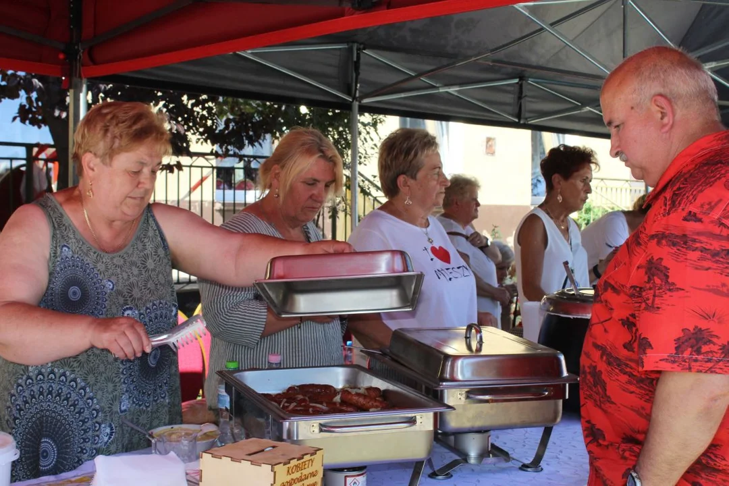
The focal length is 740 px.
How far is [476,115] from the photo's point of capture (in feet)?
17.0

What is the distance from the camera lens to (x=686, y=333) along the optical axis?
3.80 feet

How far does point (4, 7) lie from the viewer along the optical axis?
282 cm

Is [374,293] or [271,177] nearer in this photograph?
[374,293]

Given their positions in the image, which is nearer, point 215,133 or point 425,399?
point 425,399

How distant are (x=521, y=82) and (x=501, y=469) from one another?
377 cm

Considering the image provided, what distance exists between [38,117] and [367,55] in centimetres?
328

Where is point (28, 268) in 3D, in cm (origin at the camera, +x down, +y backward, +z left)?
(6, -170, 77)

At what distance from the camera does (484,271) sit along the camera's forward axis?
15.1ft

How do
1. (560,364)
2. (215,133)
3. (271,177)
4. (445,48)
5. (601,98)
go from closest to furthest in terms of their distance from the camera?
(601,98) < (560,364) < (271,177) < (445,48) < (215,133)

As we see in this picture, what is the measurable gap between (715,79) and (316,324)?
3.51 meters

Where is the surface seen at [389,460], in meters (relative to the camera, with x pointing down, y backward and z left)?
(0.41, -1.40, -0.05)

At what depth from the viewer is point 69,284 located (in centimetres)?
181

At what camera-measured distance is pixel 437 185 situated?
9.15ft

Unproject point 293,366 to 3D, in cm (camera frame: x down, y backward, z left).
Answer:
(36, -214, 21)

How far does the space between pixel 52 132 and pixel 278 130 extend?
196 cm

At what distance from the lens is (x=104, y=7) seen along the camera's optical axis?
304 cm

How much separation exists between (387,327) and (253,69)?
1.96 meters

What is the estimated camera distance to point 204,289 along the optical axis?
88.5 inches

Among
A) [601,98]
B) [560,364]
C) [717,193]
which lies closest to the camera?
[717,193]

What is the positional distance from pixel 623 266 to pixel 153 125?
1143 mm

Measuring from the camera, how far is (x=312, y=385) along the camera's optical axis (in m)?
1.77
